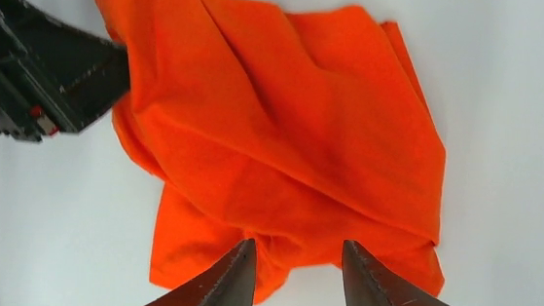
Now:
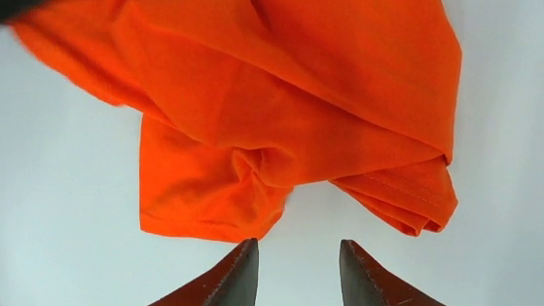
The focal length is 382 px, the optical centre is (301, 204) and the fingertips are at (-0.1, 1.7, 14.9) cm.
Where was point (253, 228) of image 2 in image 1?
[258, 293]
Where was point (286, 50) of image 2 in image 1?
[293, 150]
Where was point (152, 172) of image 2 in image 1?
[166, 233]
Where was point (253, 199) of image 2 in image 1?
[260, 270]
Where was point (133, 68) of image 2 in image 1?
[155, 154]
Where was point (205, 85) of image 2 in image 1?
[218, 174]
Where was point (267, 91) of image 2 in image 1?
[275, 183]
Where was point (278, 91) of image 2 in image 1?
[286, 184]
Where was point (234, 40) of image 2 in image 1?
[245, 140]
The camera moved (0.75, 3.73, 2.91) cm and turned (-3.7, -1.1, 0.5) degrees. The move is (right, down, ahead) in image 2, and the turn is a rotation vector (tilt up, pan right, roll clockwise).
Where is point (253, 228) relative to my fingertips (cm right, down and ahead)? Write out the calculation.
Same point in image 1: (258, 293)
Lens distortion: small
With the camera's turn undone = (258, 293) rotated by (3.7, 1.1, -0.5) degrees = (267, 268)
Disparity in y = 268 - 228 = 40 px
Pixels from centre = 268 - 204 = 64 px
Depth = (focal length · move down - pixels from centre · move ahead) / disparity = (382 · 3.73 - 64 · 2.91) / 40 = (1424.86 - 186.24) / 40 = 1238.62 / 40 = 31.0 cm
Right of the camera = (x - centre x) · depth / focal length = (253 - 301) · 31.0 / 382 = -3.9 cm
Down from the camera = (y - centre y) · depth / focal length = (228 - 204) · 31.0 / 382 = 1.9 cm
From the fingertips = (right, down, depth) - fingertips = (-3.9, 1.9, 31.0) - (-0.1, 1.7, 14.9) = (-3.8, 0.2, 16.1) cm
Is that point where the fingertips would close? no
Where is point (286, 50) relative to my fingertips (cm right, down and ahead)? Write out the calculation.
Same point in image 1: (293, 150)
Lens distortion: small
With the camera's turn undone = (293, 150) rotated by (3.7, 1.1, -0.5) degrees = (300, 125)
Disparity in y = 125 - 50 = 75 px
Pixels from centre = 125 - 204 = -79 px
Depth = (focal length · move down - pixels from centre · move ahead) / disparity = (382 · 3.73 - (-79) · 2.91) / 75 = (1424.86 - (-229.89)) / 75 = 1654.75 / 75 = 22.1 cm
Right of the camera = (x - centre x) · depth / focal length = (286 - 301) · 22.1 / 382 = -0.9 cm
Down from the camera = (y - centre y) · depth / focal length = (50 - 204) · 22.1 / 382 = -8.9 cm
From the fingertips = (right, down, depth) - fingertips = (-0.9, -8.9, 22.1) - (-0.1, 1.7, 14.9) = (-0.8, -10.6, 7.2) cm
Is that point where the fingertips would close? no
